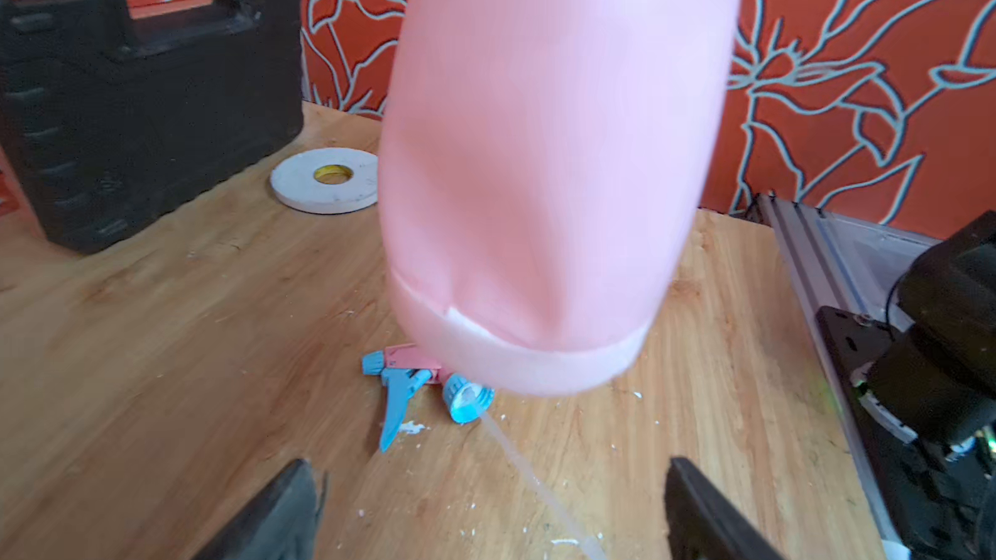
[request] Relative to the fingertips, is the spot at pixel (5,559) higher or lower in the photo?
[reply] In the photo, the spot at pixel (5,559) appears lower than the fingertips.
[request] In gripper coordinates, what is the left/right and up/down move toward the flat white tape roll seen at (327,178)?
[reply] Go 185 millimeters left and 67 millimeters down.
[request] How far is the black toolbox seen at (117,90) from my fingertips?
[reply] Estimated at 386 millimeters.
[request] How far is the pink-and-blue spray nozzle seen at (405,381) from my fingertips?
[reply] Estimated at 196 millimeters.
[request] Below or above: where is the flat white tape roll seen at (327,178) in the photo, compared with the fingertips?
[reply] The flat white tape roll seen at (327,178) appears above the fingertips in the photo.
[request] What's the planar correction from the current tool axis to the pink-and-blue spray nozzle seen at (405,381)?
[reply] It's 58 millimeters left and 116 millimeters down.
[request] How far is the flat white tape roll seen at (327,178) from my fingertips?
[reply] Estimated at 432 millimeters.
